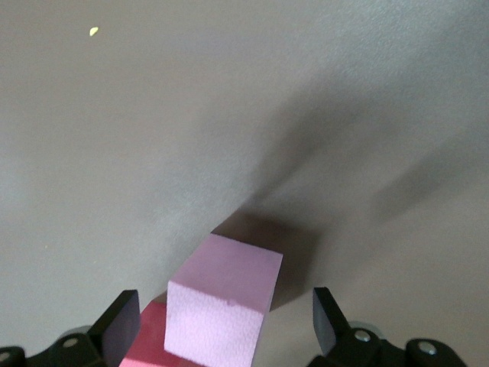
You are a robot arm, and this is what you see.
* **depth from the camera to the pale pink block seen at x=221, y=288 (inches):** 7
